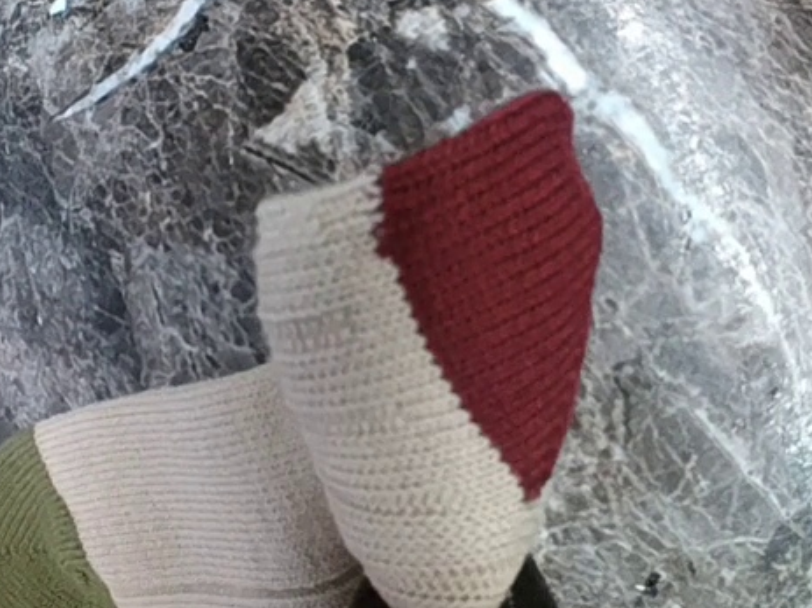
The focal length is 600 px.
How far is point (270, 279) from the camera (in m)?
0.064
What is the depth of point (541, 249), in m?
0.067
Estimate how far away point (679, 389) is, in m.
0.096
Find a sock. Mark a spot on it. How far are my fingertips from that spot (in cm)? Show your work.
Where the fingertips would meet: pixel (454, 557), depth ≈ 9.2 cm
Sock: pixel (428, 281), depth ≈ 6.2 cm
Forward = object depth − fingertip depth = 6.2 − 9.2 = -3.0 cm
Right of the fingertips ≈ -0.4 cm
Down from the fingertips ≈ -5.0 cm
Distance = √(forward² + right² + down²) = √((-3.0)² + (-0.4)² + (-5.0)²) = 5.8 cm
